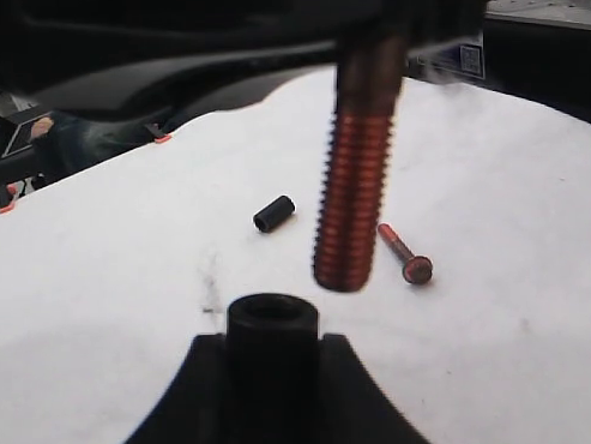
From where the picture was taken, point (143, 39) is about 93 mm away.
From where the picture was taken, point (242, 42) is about 86 mm away.
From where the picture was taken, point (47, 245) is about 551 mm away.
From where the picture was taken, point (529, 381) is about 312 mm away.
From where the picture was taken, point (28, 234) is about 579 mm away.
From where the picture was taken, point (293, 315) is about 109 mm away.
